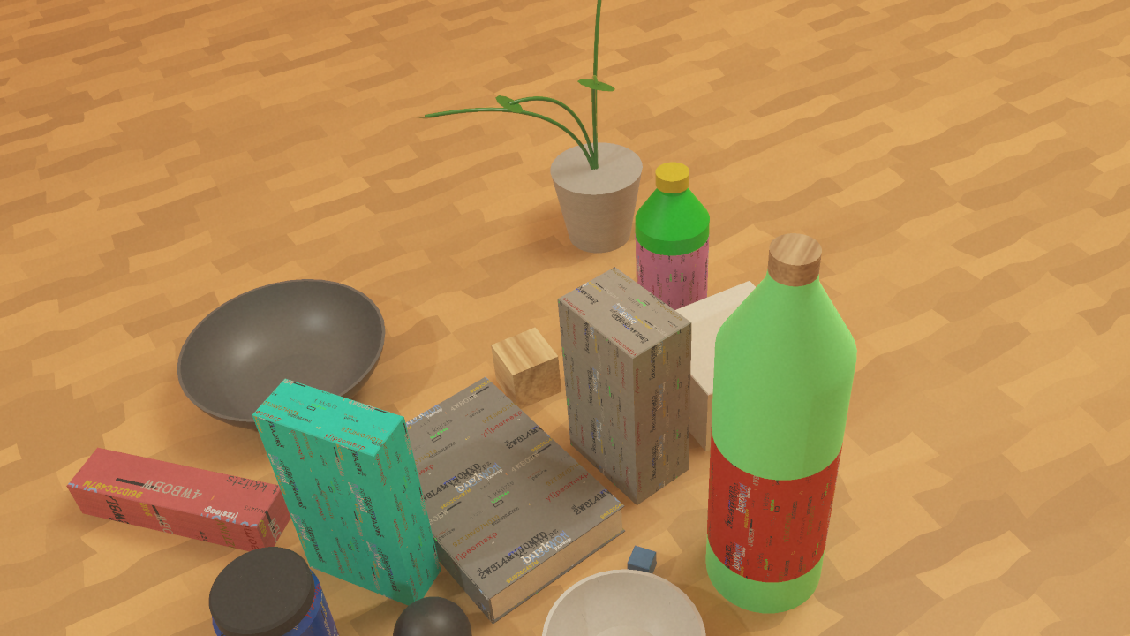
Prompt: which is nearer, the bottle @ [673, 239] or pixel [1039, 185]
Response: the bottle @ [673, 239]

Prompt: Find the distance between pixel [907, 240] and the camera. Roughly is fine. Write numbers in words.
Response: one hundred eleven centimetres

Prompt: What's the range from the camera to the block @ [526, 367]? Roughly is fine. Write numbers in words.
Response: ninety-four centimetres

Prompt: How far off is the book @ [505, 499] from whoever took this picture? Roughly is fine. Write numbers in words.
Response: eighty-five centimetres

Prompt: closer to camera: pixel [639, 193] or pixel [480, 524]?
Response: pixel [480, 524]

Prompt: Depth to the box @ [180, 500], please. Roughly is fine. Write numbers in words.
Response: eighty-six centimetres

Prompt: What is the distance between the camera and pixel [576, 439]? Roughly is fine. Write numbers in words.
Response: ninety-one centimetres

Prompt: How far is pixel [244, 497] from me, looking through this camera? Roughly is fine. Write numbers in words.
Response: eighty-six centimetres

